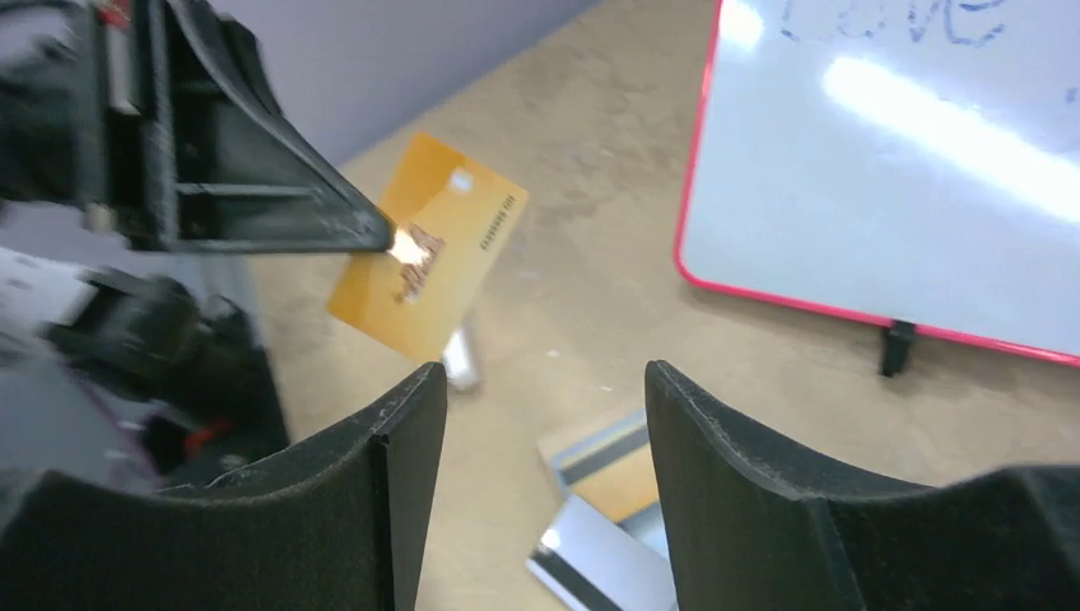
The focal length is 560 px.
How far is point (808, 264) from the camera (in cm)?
36.4
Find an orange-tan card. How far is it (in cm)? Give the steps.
Position in the image: (406, 289)
Edge pixels: (378, 339), (476, 160)
Span in pixels = √((476 - 378)² + (339 - 160)²) = 204 px
Actual span ≈ 8.6 cm
Depth = focal length × actual span / span in pixels = 560 × 8.6 / 204 = 23.6 cm
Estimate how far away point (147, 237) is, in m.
0.211
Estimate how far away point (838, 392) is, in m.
0.354
